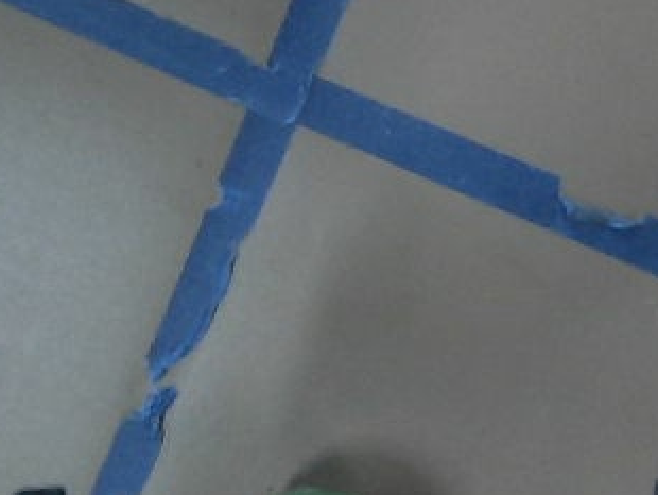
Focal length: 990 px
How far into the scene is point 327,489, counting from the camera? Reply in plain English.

That's 20.2 centimetres.

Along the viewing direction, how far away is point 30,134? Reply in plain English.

Roughly 19.1 centimetres.

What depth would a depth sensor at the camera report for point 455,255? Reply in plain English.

Estimated at 18.9 centimetres.

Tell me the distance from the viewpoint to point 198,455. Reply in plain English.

20.3 centimetres.

